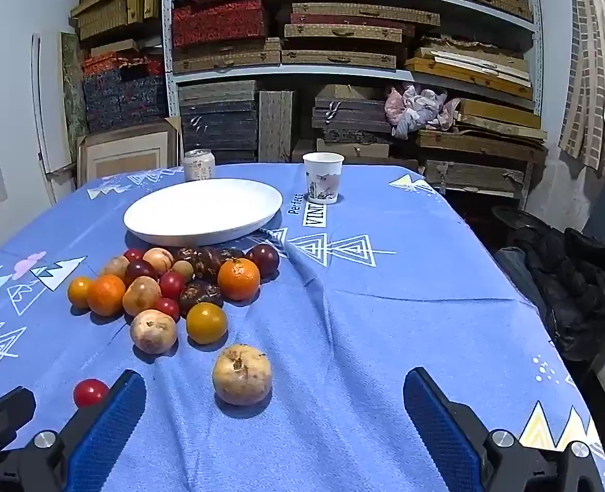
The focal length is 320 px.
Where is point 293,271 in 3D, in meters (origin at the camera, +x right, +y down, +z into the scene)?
(-0.011, 0.031, 0.387)

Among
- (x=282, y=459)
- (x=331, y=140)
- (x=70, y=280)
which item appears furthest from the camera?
(x=331, y=140)

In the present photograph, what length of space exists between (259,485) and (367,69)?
5.123 feet

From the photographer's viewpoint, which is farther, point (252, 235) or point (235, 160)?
point (235, 160)

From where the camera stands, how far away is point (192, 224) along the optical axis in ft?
1.62

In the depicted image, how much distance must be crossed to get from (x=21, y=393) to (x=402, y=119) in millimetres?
1512

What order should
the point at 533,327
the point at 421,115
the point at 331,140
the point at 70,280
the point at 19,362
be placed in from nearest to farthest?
the point at 19,362
the point at 533,327
the point at 70,280
the point at 421,115
the point at 331,140

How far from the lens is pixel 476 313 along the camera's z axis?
1.021ft

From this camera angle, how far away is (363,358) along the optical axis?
0.25 metres

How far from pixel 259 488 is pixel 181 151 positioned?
1.64m

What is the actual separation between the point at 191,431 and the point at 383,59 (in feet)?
5.12

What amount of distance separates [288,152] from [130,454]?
154.5cm

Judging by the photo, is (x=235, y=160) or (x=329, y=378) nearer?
(x=329, y=378)

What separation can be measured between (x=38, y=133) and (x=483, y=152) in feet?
7.30

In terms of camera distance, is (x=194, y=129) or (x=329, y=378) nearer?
(x=329, y=378)

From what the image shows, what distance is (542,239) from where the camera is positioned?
101.4 centimetres

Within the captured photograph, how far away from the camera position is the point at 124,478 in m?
0.15

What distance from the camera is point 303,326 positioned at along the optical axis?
299mm

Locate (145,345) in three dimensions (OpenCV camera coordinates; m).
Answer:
(-0.137, 0.085, 0.246)

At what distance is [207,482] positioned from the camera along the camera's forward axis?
0.497 ft

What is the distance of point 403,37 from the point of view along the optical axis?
123.6cm

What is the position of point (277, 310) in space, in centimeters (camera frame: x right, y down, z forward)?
(-2.5, 6.5, 32.3)

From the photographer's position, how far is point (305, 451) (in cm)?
18.4
